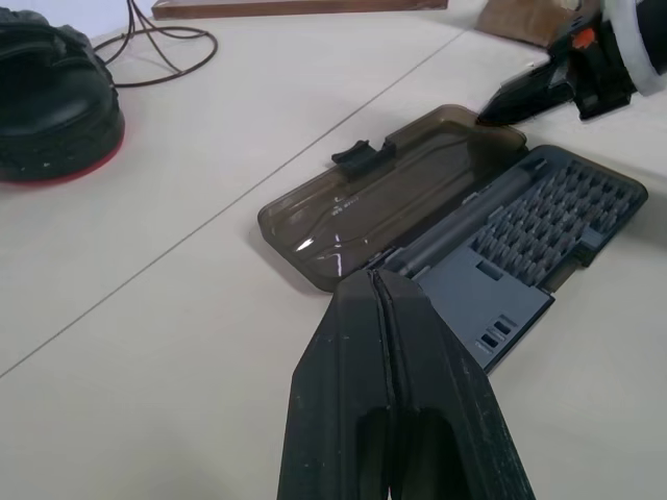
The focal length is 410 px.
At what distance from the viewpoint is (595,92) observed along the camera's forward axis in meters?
0.251

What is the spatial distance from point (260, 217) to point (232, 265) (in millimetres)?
40

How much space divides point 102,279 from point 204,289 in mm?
71

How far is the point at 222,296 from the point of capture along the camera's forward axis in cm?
24.0

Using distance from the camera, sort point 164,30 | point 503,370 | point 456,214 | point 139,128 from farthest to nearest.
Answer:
1. point 164,30
2. point 139,128
3. point 456,214
4. point 503,370

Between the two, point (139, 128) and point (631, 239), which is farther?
point (139, 128)

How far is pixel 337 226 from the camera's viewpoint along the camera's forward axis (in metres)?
0.265

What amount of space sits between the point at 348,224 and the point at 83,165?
0.234 metres

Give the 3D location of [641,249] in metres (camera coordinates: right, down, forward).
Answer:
(0.183, -0.001, 0.242)

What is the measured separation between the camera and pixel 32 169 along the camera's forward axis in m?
0.322

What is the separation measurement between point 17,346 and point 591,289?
323 mm

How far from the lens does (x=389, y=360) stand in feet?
0.211

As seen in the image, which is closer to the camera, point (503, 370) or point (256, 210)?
point (503, 370)

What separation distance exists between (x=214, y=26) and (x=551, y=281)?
517mm

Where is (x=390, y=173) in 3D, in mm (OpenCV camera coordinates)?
(41, -58, 303)

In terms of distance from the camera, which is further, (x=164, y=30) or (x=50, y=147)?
(x=164, y=30)

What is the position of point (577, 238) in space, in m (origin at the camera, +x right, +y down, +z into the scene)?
(0.145, -0.008, 0.241)

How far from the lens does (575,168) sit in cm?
27.6

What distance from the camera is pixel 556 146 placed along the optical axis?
29.5 cm

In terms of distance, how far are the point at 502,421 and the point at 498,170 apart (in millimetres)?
273

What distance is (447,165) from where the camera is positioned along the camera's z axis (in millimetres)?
307

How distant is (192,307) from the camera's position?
0.237 metres

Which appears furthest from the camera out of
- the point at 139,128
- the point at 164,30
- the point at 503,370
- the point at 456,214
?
the point at 164,30
